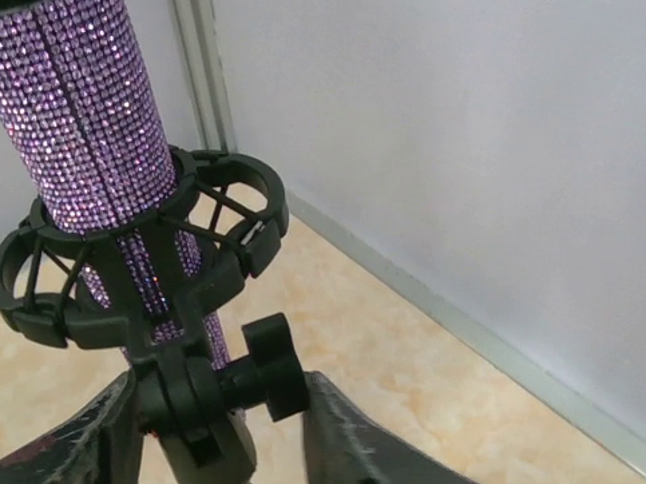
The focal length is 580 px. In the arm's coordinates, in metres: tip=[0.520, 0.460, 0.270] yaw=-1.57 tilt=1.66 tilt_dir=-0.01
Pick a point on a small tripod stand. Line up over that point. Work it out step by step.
Small tripod stand: at (194, 396)
Where the gripper would land: (224, 383)
Offset right in the picture ~ -0.004 m
Offset up in the picture ~ -0.017 m
Picture right, in the arm's axes = (cos(yaw), sin(yaw)) = (cos(-1.57), sin(-1.57)) = (0.001, -1.000)
Picture up, in the arm's axes = (-sin(yaw), cos(yaw)) = (1.000, 0.001)
Move = offset right * picture right + offset up * picture up = -0.004 * (0.001, -1.000) + (-0.017) * (1.000, 0.001) = (-0.017, 0.004) m
Target = tip + move = (0.520, 0.460) + (-0.017, 0.004) = (0.503, 0.464) m
Distance to move = sqrt((-0.017)**2 + 0.004**2) = 0.017 m
Lined up already (within 0.02 m)? 0.017 < 0.02, so yes
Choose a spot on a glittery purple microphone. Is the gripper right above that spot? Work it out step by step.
Glittery purple microphone: at (44, 31)
Where the gripper would land: (224, 383)
Offset right in the picture ~ -0.029 m
Offset up in the picture ~ 0.038 m
Picture right, in the arm's axes = (cos(yaw), sin(yaw)) = (cos(-1.57), sin(-1.57)) = (0.001, -1.000)
Picture up, in the arm's axes = (-sin(yaw), cos(yaw)) = (1.000, 0.001)
Move = offset right * picture right + offset up * picture up = -0.029 * (0.001, -1.000) + 0.038 * (1.000, 0.001) = (0.038, 0.029) m
Target = tip + move = (0.520, 0.460) + (0.038, 0.029) = (0.558, 0.489) m
Distance to move = sqrt(0.038**2 + 0.029**2) = 0.048 m
Lined up (within 0.02 m)? 0.048 >= 0.02, so no
